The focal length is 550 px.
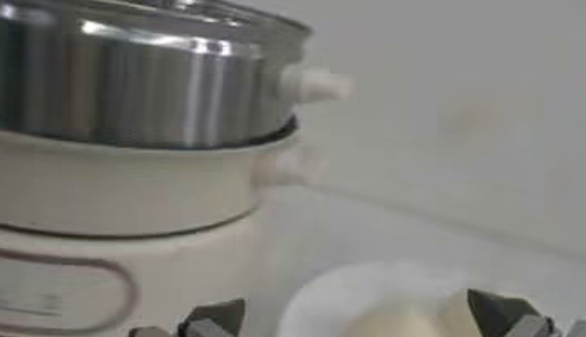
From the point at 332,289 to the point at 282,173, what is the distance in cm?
14.0

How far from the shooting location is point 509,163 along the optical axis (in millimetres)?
680

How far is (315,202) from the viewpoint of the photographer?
0.718 metres

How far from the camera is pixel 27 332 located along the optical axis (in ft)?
1.051

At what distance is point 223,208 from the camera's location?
347mm

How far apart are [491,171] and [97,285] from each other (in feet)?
1.718

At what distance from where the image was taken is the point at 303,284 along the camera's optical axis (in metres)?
0.514

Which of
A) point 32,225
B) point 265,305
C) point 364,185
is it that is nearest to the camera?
point 32,225

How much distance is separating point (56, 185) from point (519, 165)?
56.3cm

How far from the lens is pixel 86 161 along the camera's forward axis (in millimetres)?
289

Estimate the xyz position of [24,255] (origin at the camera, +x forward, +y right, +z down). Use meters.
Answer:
(0.300, -0.141, 0.046)

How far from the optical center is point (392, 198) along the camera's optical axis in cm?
72.4

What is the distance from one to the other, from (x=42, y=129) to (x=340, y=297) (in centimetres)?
27.7

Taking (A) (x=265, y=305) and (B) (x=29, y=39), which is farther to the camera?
(A) (x=265, y=305)

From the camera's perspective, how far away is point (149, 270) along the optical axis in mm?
321

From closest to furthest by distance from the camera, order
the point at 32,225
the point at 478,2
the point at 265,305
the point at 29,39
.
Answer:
the point at 29,39, the point at 32,225, the point at 265,305, the point at 478,2

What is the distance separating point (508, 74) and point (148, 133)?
50.9 cm

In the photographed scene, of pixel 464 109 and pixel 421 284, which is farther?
pixel 464 109

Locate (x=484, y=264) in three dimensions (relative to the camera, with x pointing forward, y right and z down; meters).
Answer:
(0.665, 0.238, 0.118)

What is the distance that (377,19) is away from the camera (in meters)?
0.681

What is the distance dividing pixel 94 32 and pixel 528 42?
0.542 metres

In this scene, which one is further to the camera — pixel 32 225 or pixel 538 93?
pixel 538 93

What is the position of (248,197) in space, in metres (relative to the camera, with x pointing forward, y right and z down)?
(0.366, -0.028, 0.019)
